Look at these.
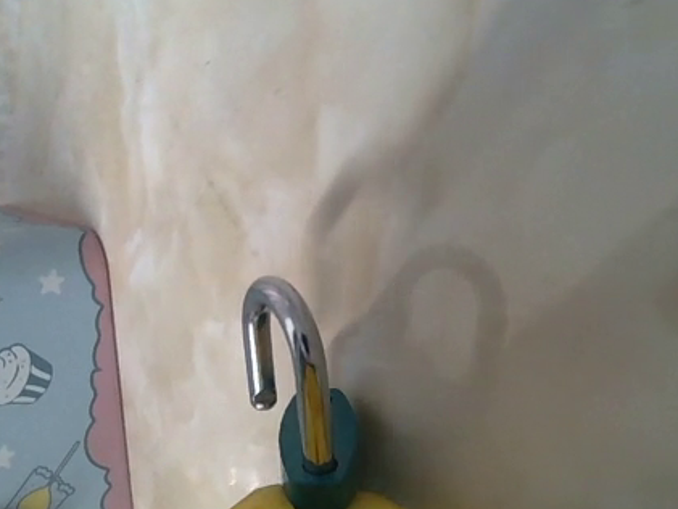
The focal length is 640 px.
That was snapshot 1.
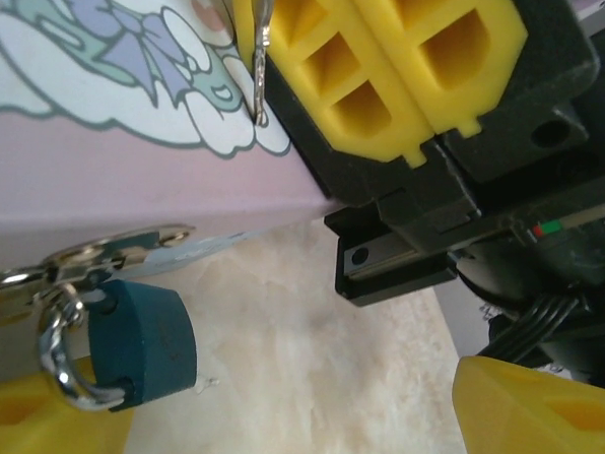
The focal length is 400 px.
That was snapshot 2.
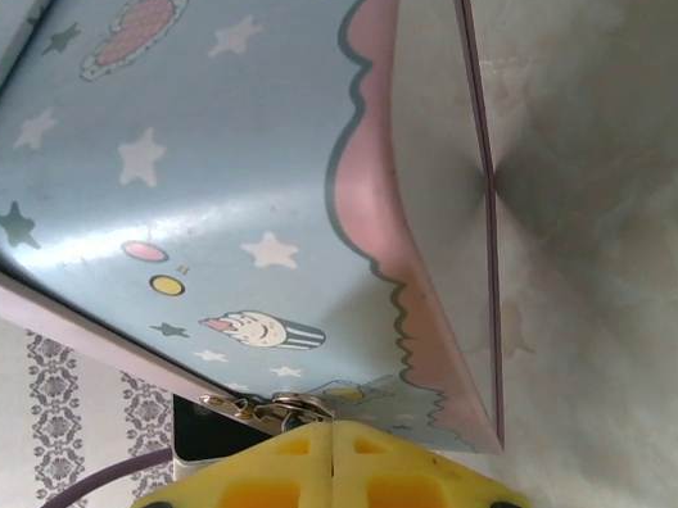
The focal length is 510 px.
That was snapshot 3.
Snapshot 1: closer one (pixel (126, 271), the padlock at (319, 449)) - The padlock at (319, 449)
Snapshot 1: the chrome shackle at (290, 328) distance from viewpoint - 8.5 centimeters
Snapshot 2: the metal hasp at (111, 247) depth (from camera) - 5.4 centimeters
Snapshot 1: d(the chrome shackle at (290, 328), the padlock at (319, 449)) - 1.8 centimeters
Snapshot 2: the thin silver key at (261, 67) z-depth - 7.5 centimeters
